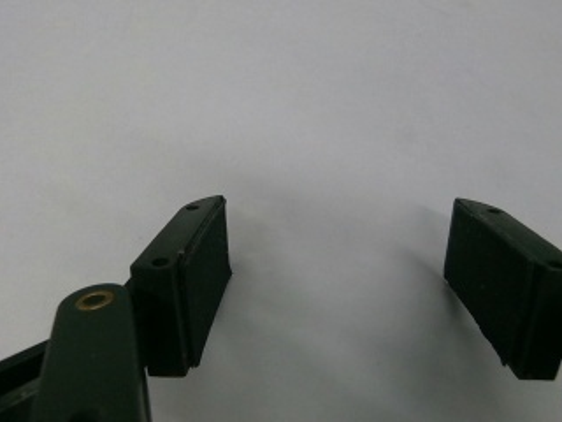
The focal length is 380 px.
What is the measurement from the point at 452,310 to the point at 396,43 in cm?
10.6

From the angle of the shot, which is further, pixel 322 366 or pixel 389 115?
pixel 389 115

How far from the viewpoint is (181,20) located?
0.153 m

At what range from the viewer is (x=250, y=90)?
0.440ft

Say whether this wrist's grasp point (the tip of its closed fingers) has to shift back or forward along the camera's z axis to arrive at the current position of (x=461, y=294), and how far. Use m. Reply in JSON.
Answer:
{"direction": "back", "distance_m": 0.029}

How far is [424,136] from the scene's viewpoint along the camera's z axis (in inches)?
4.92

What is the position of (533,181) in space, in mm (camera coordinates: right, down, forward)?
(80, -9, 116)

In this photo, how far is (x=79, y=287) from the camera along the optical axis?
100 millimetres

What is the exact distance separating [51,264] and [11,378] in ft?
0.163

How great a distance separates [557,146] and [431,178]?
0.049 meters

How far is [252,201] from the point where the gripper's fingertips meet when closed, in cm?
2.6

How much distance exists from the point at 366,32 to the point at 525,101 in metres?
0.066

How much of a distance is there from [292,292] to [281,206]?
26 millimetres

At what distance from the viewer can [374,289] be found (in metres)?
0.099

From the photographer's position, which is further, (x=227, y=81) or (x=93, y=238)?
(x=227, y=81)

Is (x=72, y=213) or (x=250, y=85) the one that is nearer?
(x=72, y=213)

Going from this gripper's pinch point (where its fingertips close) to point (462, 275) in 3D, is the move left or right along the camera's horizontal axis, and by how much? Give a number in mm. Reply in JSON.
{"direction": "right", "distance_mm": 24}

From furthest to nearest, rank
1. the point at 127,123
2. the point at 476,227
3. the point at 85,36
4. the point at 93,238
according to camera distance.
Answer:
1. the point at 85,36
2. the point at 127,123
3. the point at 93,238
4. the point at 476,227

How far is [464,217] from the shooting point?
0.081 meters

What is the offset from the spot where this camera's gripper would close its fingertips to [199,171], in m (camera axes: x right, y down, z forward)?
(-0.040, -0.018, 0.006)

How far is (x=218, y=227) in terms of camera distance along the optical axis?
82 mm

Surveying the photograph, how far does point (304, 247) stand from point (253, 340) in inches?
1.09

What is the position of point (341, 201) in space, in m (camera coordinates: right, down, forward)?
(0.018, -0.003, 0.112)

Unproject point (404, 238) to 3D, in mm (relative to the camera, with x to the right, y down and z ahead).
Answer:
(35, 8, 106)

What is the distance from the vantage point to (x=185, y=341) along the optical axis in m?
0.065

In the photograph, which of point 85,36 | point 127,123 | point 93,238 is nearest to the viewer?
point 93,238

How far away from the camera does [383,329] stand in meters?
0.094
